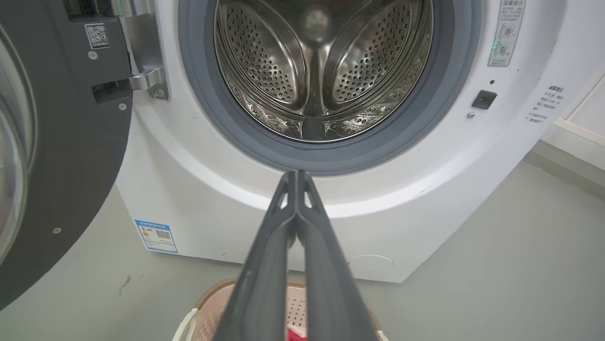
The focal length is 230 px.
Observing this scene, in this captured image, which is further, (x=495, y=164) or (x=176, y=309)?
(x=176, y=309)

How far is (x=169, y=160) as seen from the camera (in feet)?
1.13

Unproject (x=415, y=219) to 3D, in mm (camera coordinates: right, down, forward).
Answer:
(198, 96, 402)

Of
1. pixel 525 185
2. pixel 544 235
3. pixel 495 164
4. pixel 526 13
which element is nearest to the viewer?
pixel 526 13

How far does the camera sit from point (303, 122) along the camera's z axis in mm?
695

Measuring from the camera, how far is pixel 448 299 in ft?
1.87

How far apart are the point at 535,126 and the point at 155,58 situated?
0.48 metres

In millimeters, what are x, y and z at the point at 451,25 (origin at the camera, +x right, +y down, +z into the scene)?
(163, -151, 246)

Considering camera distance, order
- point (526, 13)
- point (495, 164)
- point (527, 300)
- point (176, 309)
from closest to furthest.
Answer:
point (526, 13), point (495, 164), point (176, 309), point (527, 300)

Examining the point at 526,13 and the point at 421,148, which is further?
the point at 421,148

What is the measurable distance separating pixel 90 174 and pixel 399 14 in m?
0.68

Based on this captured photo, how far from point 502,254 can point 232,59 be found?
3.301 ft

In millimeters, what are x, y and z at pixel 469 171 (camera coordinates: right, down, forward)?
(243, 10, 331)

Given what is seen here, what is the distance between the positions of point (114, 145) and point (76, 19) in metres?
0.13

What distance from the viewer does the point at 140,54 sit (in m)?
0.27

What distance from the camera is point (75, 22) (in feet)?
0.61

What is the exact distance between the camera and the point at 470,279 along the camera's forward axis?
62.3 cm

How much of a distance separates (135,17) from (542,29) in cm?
43.3

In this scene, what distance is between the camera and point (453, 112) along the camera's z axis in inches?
11.80

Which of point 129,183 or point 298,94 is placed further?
point 298,94

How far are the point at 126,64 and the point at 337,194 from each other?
0.33 metres

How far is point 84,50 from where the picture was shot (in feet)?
0.66

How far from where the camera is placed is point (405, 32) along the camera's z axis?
58.4cm
